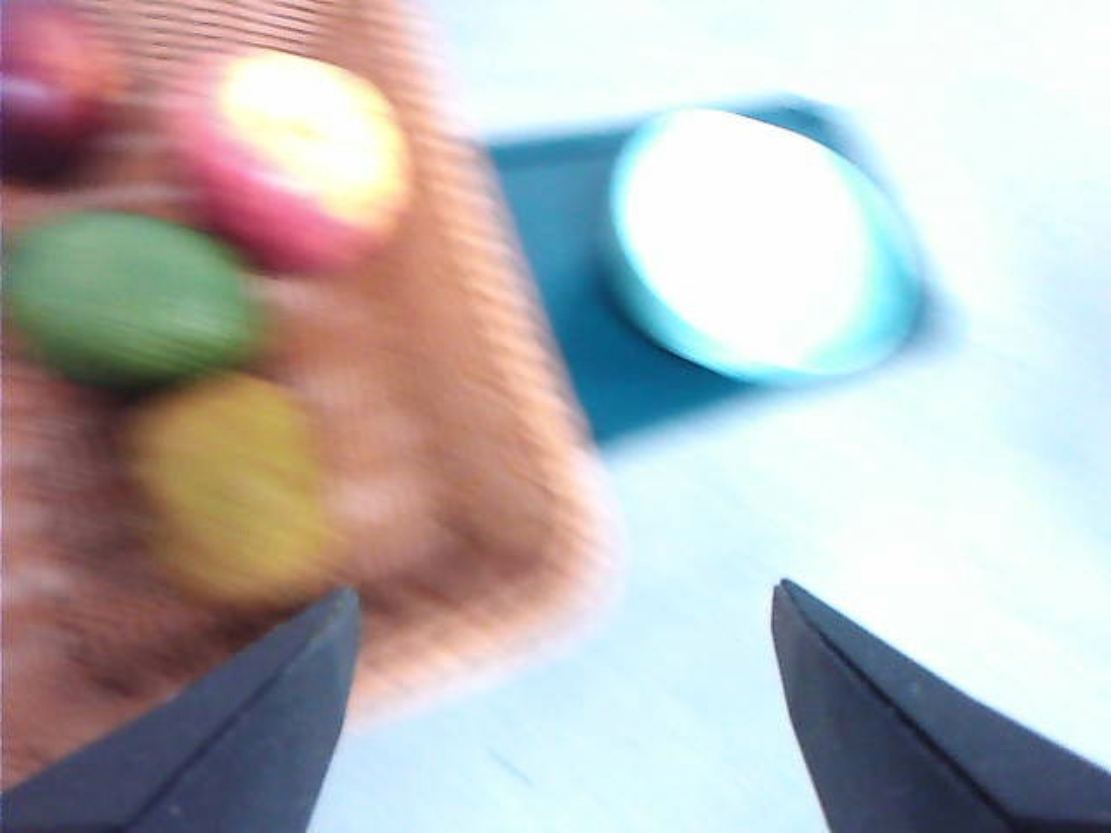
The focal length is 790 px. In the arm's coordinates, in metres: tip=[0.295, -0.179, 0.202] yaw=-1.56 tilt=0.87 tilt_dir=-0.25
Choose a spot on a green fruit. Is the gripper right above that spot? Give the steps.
Green fruit: at (129, 297)
Where the gripper would land: (423, 730)
Gap right in the image ≈ -0.105 m
Gap up in the image ≈ 0.111 m
Image right, in the arm's axes = (cos(yaw), sin(yaw)) = (cos(-1.56), sin(-1.56)) = (0.011, -1.000)
Image up, in the arm's axes = (-sin(yaw), cos(yaw)) = (1.000, 0.011)
Move = gap right × image right + gap up × image up = -0.105 × (0.011, -1.000) + 0.111 × (1.000, 0.011) = (0.110, 0.106) m
Goal = tip + move = (0.295, -0.179) + (0.110, 0.106) = (0.405, -0.073) m
Distance to move = √(0.110² + 0.106²) = 0.153 m
Lined up (within 0.02 m)? 0.153 ≥ 0.02, so no
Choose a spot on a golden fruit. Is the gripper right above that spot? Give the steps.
Golden fruit: at (235, 488)
Where the gripper would land: (423, 730)
Gap right in the image ≈ -0.067 m
Gap up in the image ≈ 0.059 m
Image right, in the arm's axes = (cos(yaw), sin(yaw)) = (cos(-1.56), sin(-1.56)) = (0.011, -1.000)
Image up, in the arm's axes = (-sin(yaw), cos(yaw)) = (1.000, 0.011)
Move = gap right × image right + gap up × image up = -0.067 × (0.011, -1.000) + 0.059 × (1.000, 0.011) = (0.058, 0.068) m
Goal = tip + move = (0.295, -0.179) + (0.058, 0.068) = (0.353, -0.111) m
Distance to move = √(0.058² + 0.068²) = 0.089 m
Lined up (within 0.02 m)? 0.089 ≥ 0.02, so no
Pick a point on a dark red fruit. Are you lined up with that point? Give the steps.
Dark red fruit: at (46, 85)
Where the gripper would land: (423, 730)
Gap right in the image ≈ -0.142 m
Gap up in the image ≈ 0.178 m
Image right, in the arm's axes = (cos(yaw), sin(yaw)) = (cos(-1.56), sin(-1.56)) = (0.011, -1.000)
Image up, in the arm's axes = (-sin(yaw), cos(yaw)) = (1.000, 0.011)
Move = gap right × image right + gap up × image up = -0.142 × (0.011, -1.000) + 0.178 × (1.000, 0.011) = (0.176, 0.144) m
Goal = tip + move = (0.295, -0.179) + (0.176, 0.144) = (0.471, -0.035) m
Distance to move = √(0.176² + 0.144²) = 0.227 m
Lined up (within 0.02 m)? 0.227 ≥ 0.02, so no
